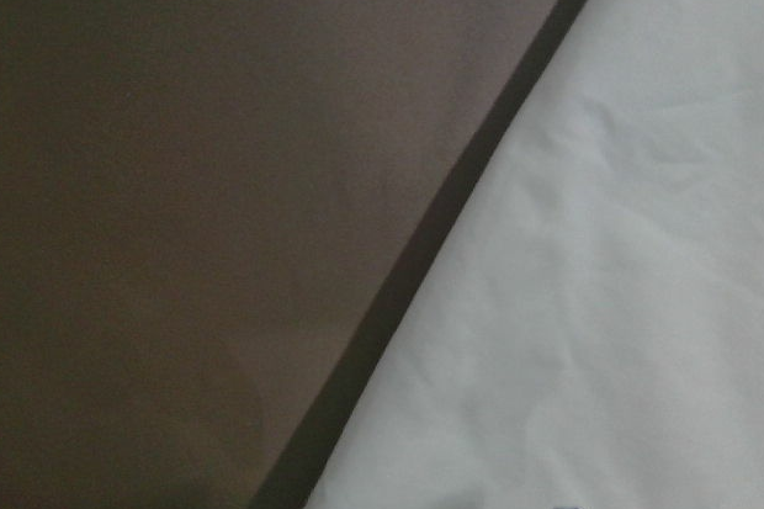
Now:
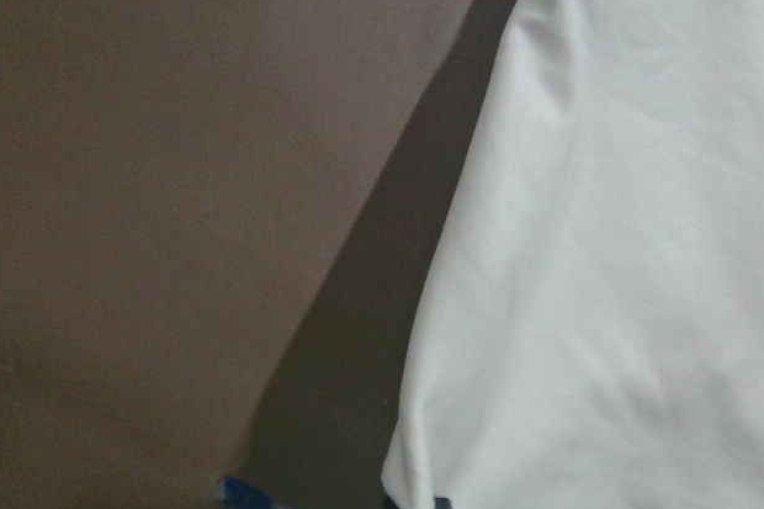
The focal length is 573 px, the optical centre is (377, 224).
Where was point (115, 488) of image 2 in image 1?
out of view
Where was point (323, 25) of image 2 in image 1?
[271, 168]
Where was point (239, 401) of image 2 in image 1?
out of view
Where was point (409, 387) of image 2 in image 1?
out of view
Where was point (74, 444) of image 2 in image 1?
out of view
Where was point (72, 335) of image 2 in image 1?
out of view
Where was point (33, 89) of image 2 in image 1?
out of view
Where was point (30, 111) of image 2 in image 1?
out of view
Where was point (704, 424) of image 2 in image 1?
out of view
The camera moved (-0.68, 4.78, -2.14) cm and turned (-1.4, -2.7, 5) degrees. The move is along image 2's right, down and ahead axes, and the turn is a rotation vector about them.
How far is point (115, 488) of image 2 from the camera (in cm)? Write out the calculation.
Match in image 1: out of view, so can't triangulate
Depth ≈ 19.5 cm
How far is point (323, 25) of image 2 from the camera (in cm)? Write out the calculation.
Match in image 1: (271, 168)
Lens distortion: small
Without the rotation = (271, 168) rotated by (1.4, 2.7, -5) degrees = (293, 163)
Disparity in y = 163 - 25 = 138 px
Pixels from centre = 163 - 224 = -61 px
Depth = (focal length × move down - pixels from centre × move ahead) / disparity = (573 × 4.78 - (-61) × (-2.14)) / 138 = (2738.94 - 130.54) / 138 = 2608.4 / 138 = 18.9 cm
